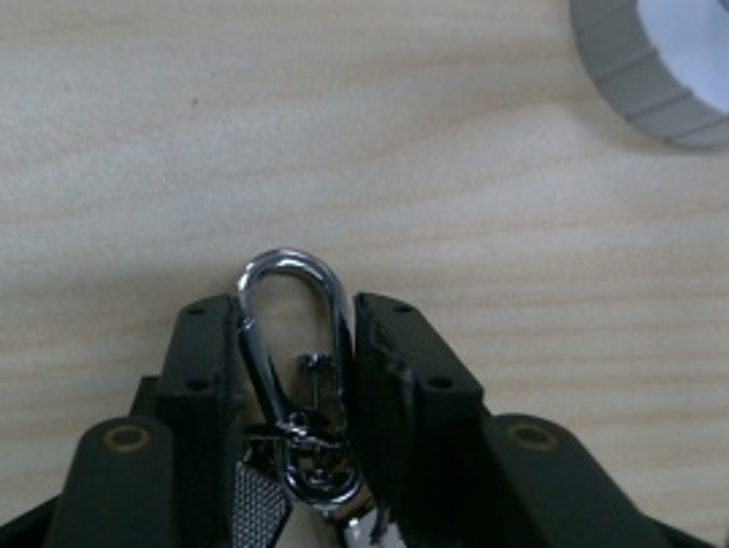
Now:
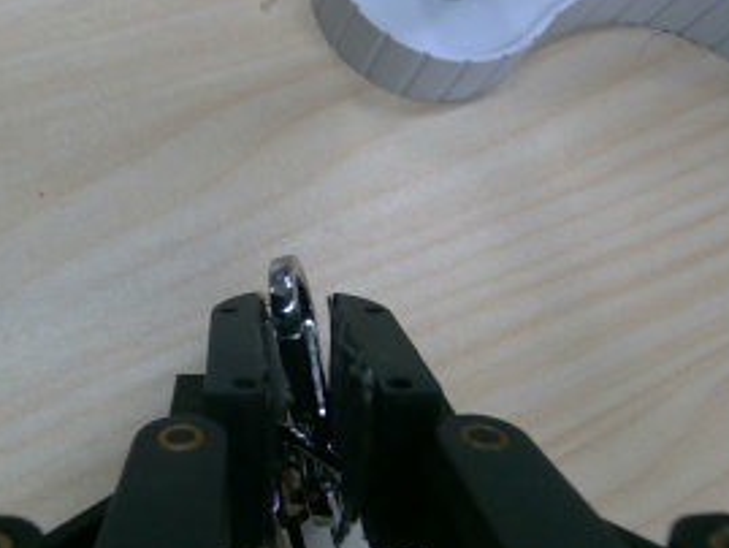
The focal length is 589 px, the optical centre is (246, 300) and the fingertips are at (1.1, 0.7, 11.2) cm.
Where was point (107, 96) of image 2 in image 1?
[302, 6]
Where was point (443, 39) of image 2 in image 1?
[715, 76]
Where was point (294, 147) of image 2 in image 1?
[484, 141]
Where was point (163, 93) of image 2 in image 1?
[365, 26]
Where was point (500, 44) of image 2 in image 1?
out of view
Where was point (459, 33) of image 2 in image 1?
out of view
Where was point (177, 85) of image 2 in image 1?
[383, 21]
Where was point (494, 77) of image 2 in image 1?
out of view
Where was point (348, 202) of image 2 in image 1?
[517, 222]
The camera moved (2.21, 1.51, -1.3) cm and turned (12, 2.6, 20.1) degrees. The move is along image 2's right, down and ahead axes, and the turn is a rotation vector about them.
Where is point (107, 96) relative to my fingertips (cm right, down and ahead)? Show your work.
Match in image 1: (302, 6)
Lens distortion: small
With the camera's turn undone = (302, 6) rotated by (-12, -2.6, -20.1) degrees = (196, 148)
Parallax in x = 196 - 107 = 89 px
Pixels from centre = 196 - 246 = -50 px
Depth = (focal length * move right - pixels from centre * move ahead) / parallax = (589 * 2.21 - (-50) * (-1.3)) / 89 = (1301.69 - 65) / 89 = 1236.69 / 89 = 13.9 cm
Right of the camera = (x - centre x) * depth / focal length = (107 - 246) * 13.9 / 589 = -3.3 cm
Down from the camera = (y - centre y) * depth / focal length = (96 - 300) * 13.9 / 589 = -4.8 cm
Offset = (right, down, depth) - fingertips = (-3.3, -4.8, 13.9) - (1.1, 0.7, 11.2) = (-4.4, -5.5, 2.7) cm
Would the fingertips close on that exact spot? no
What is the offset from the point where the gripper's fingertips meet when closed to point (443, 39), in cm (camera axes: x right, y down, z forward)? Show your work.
Match in image 1: (715, 76)
Lens distortion: small
With the camera's turn undone = (715, 76) rotated by (-12, -2.6, -20.1) degrees = (567, 86)
Parallax in x = 567 - 443 = 124 px
Pixels from centre = 567 - 246 = 321 px
Depth = (focal length * move right - pixels from centre * move ahead) / parallax = (589 * 2.21 - 321 * (-1.3)) / 124 = (1301.69 - (-417.3)) / 124 = 1718.99 / 124 = 13.9 cm
Right of the camera = (x - centre x) * depth / focal length = (443 - 246) * 13.9 / 589 = 4.6 cm
Down from the camera = (y - centre y) * depth / focal length = (39 - 300) * 13.9 / 589 = -6.2 cm
Offset = (right, down, depth) - fingertips = (4.6, -6.2, 13.9) - (1.1, 0.7, 11.2) = (3.5, -6.9, 2.7) cm
Would the fingertips close on that exact spot? no
